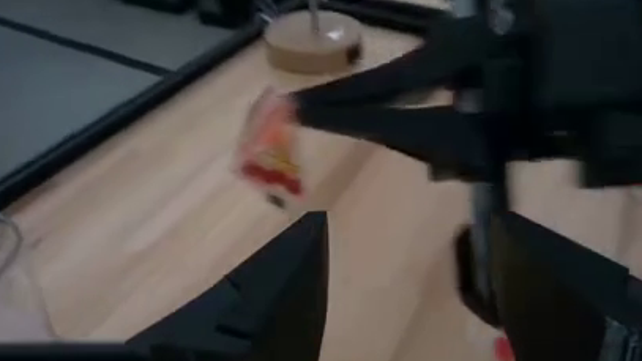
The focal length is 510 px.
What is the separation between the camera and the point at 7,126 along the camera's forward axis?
6.819ft

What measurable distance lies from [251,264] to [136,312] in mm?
364

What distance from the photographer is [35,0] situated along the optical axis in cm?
309.2

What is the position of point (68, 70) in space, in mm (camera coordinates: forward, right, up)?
(2417, -1169, 517)

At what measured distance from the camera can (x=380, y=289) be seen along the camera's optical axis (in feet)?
1.360

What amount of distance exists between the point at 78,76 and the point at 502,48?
8.240ft

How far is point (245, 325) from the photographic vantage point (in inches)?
2.48

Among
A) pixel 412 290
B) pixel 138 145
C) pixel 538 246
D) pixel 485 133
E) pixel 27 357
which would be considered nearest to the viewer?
pixel 27 357

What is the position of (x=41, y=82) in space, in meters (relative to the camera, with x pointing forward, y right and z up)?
(2.334, -1.244, 0.441)

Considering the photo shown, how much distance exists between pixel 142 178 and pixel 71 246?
0.097 meters

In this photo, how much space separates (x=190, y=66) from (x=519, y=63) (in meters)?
0.552

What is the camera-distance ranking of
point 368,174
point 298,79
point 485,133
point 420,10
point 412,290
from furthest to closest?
point 420,10 → point 298,79 → point 368,174 → point 412,290 → point 485,133

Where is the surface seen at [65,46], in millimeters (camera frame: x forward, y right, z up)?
(2607, -1281, 678)

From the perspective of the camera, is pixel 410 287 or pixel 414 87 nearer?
pixel 414 87

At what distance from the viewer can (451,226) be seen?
0.464 m

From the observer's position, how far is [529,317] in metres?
0.085

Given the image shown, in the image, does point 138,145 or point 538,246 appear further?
point 138,145

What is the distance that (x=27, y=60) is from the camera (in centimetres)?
251.3

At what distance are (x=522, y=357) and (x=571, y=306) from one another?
22mm

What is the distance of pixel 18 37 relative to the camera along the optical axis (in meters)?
2.719

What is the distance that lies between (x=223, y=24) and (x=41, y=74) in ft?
2.966

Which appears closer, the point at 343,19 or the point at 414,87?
the point at 414,87

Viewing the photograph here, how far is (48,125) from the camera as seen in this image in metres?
2.077
